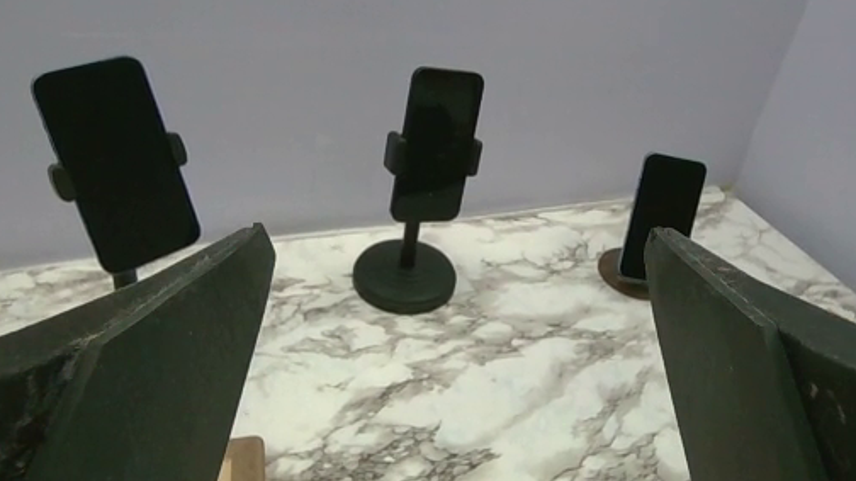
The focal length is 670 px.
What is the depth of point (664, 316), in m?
0.14
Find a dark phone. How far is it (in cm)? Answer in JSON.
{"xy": [671, 181], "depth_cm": 73.1}
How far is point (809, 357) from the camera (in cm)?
7.8
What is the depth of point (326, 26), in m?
0.67
